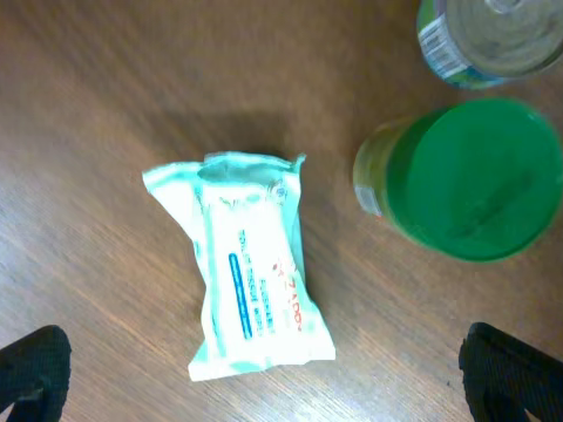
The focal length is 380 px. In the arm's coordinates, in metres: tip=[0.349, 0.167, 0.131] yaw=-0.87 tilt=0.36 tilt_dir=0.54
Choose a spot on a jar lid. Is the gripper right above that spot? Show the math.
Jar lid: pixel (477, 176)
Going straight down, the gripper lands at: (265, 255)
Error right in the picture ≈ 0.084 m
Error up in the picture ≈ 0.043 m
Picture right, in the arm's axes = (cos(yaw), sin(yaw)) = (cos(-0.87), sin(-0.87)) = (0.645, -0.764)
Picture up, in the arm's axes = (-sin(yaw), cos(yaw)) = (0.764, 0.645)
Move = error right × picture right + error up × picture up = 0.084 × (0.645, -0.764) + 0.043 × (0.764, 0.645) = (0.087, -0.036) m
New position = tip + move = (0.349, 0.167) + (0.087, -0.036) = (0.436, 0.131) m
Length of the move = √(0.087² + (-0.036)²) = 0.094 m
Lined up (within 0.02 m)? 0.094 ≥ 0.02, so no
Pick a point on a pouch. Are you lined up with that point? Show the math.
Pouch: pixel (251, 264)
Going straight down, the gripper lands at: (265, 255)
Error right in the picture ≈ -0.007 m
Error up in the picture ≈ -0.004 m
Picture right, in the arm's axes = (cos(yaw), sin(yaw)) = (cos(-0.87), sin(-0.87)) = (0.645, -0.764)
Picture up, in the arm's axes = (-sin(yaw), cos(yaw)) = (0.764, 0.645)
Move = error right × picture right + error up × picture up = -0.007 × (0.645, -0.764) + (-0.004) × (0.764, 0.645) = (-0.008, 0.003) m
New position = tip + move = (0.349, 0.167) + (-0.008, 0.003) = (0.341, 0.170) m
Length of the move = √((-0.008)² + 0.003²) = 0.009 m
Lined up (within 0.02 m)? 0.009 < 0.02, so yes
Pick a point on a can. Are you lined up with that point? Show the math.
Can: pixel (495, 35)
Going straight down, the gripper lands at: (265, 255)
Error right in the picture ≈ 0.118 m
Error up in the picture ≈ 0.115 m
Picture right, in the arm's axes = (cos(yaw), sin(yaw)) = (cos(-0.87), sin(-0.87)) = (0.645, -0.764)
Picture up, in the arm's axes = (-sin(yaw), cos(yaw)) = (0.764, 0.645)
Move = error right × picture right + error up × picture up = 0.118 × (0.645, -0.764) + 0.115 × (0.764, 0.645) = (0.164, -0.016) m
New position = tip + move = (0.349, 0.167) + (0.164, -0.016) = (0.513, 0.151) m
Length of the move = √(0.164² + (-0.016)²) = 0.165 m
Lined up (within 0.02 m)? 0.165 ≥ 0.02, so no
